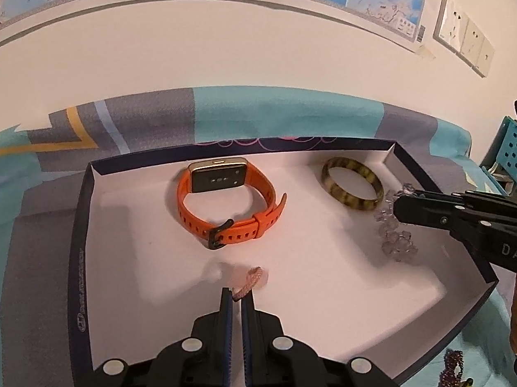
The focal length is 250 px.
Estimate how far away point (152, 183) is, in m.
0.180
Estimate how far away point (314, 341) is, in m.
0.126
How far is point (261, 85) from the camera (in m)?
0.234
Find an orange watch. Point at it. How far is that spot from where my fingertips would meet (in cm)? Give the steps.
Where the fingertips would meet: pixel (233, 296), depth: about 13.1 cm
Orange watch: pixel (219, 173), depth: about 17.4 cm
Ahead = object depth - fingertip depth = 17.4 - 13.1 = 4.3 cm
Right of the fingertips: about -1.0 cm
Down from the fingertips: about -7.4 cm
Total distance = sqrt(ahead^2 + right^2 + down^2) = sqrt(4.3^2 + (-1.0)^2 + (-7.4)^2) = 8.6 cm
